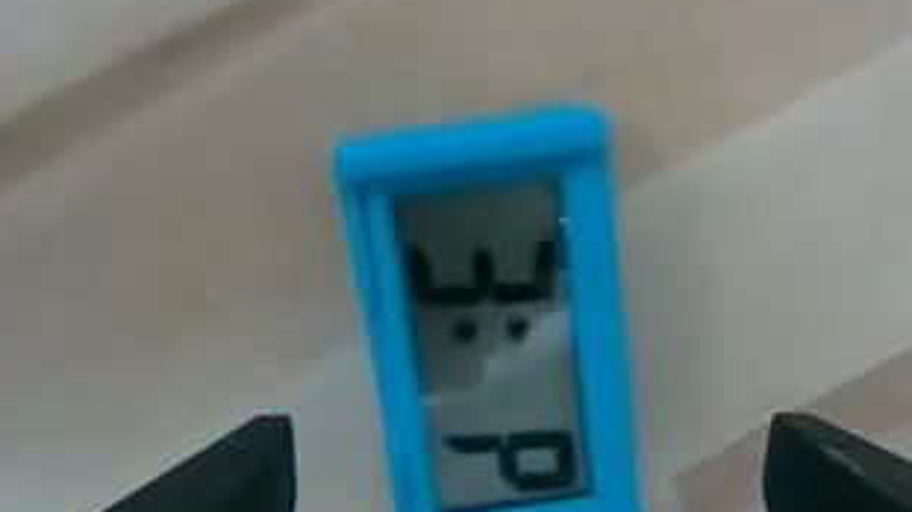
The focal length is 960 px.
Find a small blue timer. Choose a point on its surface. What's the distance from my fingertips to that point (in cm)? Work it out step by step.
Where the fingertips would meet: pixel (538, 453), depth ≈ 11.0 cm
Small blue timer: pixel (478, 198), depth ≈ 12.5 cm
Forward = object depth - fingertip depth = 12.5 - 11.0 = 1.5 cm
Right of the fingertips ≈ -0.6 cm
Down from the fingertips ≈ -3.1 cm
Total distance = sqrt(forward^2 + right^2 + down^2) = sqrt(1.5^2 + (-0.6)^2 + (-3.1)^2) = 3.5 cm
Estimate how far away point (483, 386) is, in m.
0.132
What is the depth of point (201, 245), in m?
0.137
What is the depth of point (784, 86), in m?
0.137
